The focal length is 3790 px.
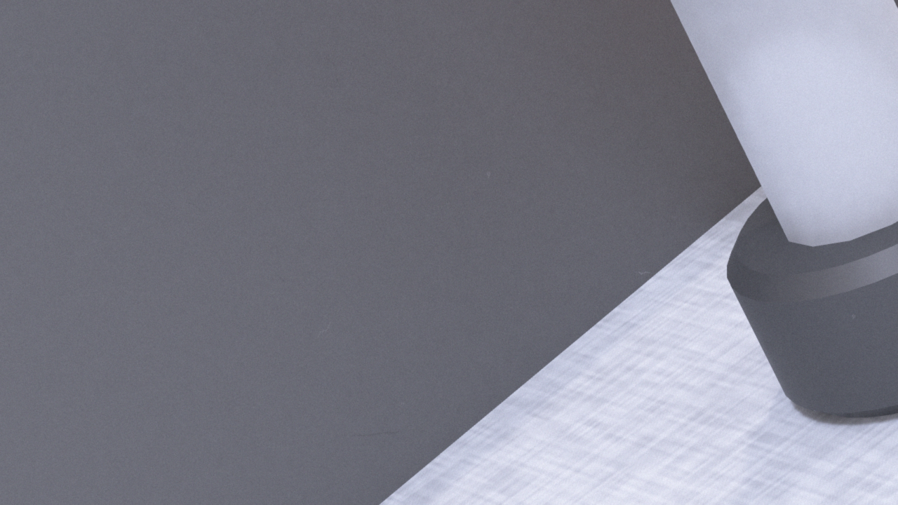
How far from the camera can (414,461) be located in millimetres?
848

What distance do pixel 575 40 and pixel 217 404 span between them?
4.92 inches

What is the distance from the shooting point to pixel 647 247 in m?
0.884

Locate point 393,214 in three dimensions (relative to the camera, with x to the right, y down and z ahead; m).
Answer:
(-0.012, -0.009, 0.843)

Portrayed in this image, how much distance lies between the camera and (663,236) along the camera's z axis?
88.7cm

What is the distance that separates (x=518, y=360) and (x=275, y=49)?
0.096 meters

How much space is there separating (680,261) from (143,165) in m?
0.145

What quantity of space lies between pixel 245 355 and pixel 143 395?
27 millimetres

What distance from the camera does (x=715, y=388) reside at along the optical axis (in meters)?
0.815

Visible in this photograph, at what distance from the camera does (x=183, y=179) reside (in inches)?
31.95

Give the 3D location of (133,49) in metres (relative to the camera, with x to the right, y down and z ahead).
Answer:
(-0.067, -0.043, 0.803)

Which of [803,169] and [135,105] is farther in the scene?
[135,105]

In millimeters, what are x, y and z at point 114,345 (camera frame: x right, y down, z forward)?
(-71, 20, 803)

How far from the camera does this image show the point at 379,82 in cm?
84.0

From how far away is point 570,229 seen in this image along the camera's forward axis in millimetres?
871

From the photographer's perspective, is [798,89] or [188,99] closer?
[798,89]

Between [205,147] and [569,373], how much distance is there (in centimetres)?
10.4

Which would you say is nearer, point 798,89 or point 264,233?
point 798,89

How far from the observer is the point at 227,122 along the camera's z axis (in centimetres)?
81.7

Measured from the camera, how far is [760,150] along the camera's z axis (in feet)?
2.491

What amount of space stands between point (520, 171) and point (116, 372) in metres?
0.114
